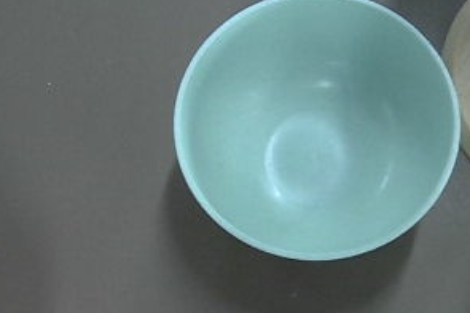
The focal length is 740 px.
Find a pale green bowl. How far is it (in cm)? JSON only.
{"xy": [317, 123], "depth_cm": 39.4}
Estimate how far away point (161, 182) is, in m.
0.399
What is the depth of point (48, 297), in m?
0.385
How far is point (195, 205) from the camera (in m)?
0.396
